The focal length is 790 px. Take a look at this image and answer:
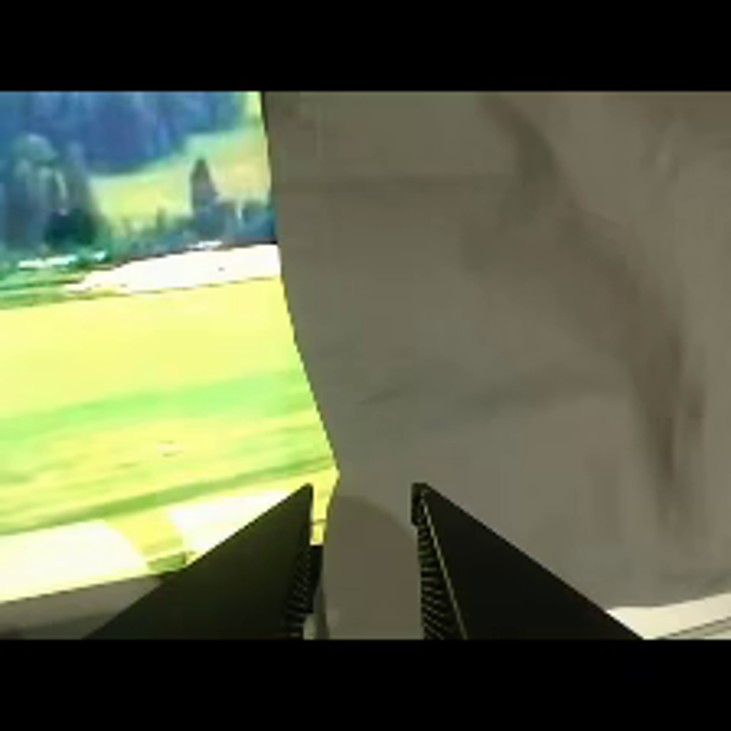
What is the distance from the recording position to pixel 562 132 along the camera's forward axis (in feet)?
1.136

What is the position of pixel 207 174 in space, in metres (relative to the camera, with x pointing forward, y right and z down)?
(0.309, -0.053, -0.081)

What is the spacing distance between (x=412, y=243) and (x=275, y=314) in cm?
6.6

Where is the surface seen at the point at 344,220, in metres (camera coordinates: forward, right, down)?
(0.324, 0.001, -0.065)

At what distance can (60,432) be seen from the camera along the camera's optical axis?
0.308 meters

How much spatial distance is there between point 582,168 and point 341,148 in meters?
0.113

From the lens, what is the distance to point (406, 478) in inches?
13.77

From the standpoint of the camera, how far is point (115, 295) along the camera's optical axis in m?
0.308

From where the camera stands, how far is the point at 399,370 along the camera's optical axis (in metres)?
0.341

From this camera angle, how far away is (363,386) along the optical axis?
33.8cm

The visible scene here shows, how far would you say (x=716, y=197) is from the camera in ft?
1.229

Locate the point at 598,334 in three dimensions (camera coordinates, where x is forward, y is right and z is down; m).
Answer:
(0.366, 0.121, -0.021)

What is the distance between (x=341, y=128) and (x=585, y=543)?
0.743 feet

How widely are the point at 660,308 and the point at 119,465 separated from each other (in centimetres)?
25.9

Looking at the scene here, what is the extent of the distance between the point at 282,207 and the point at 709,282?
214 mm

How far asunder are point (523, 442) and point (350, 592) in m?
0.105

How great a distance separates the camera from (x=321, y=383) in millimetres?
333

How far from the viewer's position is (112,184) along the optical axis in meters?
0.301
